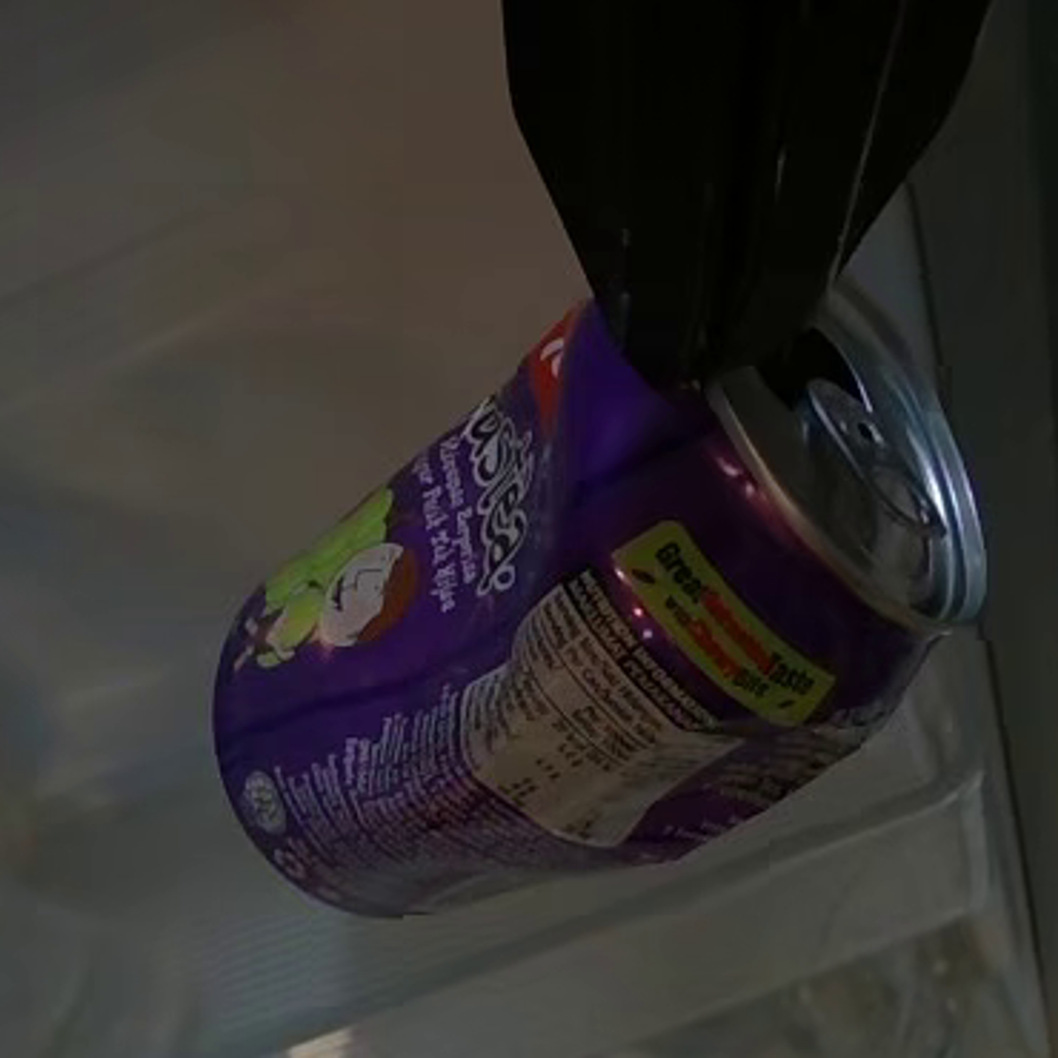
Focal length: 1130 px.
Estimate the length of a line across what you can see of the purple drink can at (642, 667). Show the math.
Actual size ≈ 6.1 cm
Edges: (441, 439), (766, 808)
Apparent size = √((766 - 441)² + (808 - 439)²) = 492 px
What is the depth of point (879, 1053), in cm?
34.4
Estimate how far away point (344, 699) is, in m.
0.147
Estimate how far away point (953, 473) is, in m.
0.131
